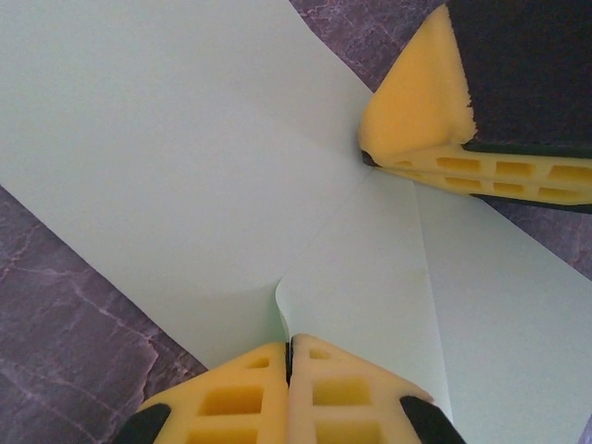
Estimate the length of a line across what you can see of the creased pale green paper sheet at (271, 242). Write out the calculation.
Real size ≈ 7.5 cm
Endpoints: (181, 343), (355, 148)
Size in the image = sqrt((355 - 181)^2 + (343 - 148)^2) = 261 px
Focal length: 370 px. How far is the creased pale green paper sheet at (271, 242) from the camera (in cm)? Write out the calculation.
Distance from the camera = focal length * real size / size in the image = 370 * 7.5 / 261 = 10.6 cm
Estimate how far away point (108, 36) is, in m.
0.099
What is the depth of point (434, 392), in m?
0.106
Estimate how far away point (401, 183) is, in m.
0.116
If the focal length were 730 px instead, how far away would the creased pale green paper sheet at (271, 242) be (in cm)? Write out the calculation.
Distance from the camera = focal length * real size / size in the image = 730 * 7.5 / 261 = 21.0 cm
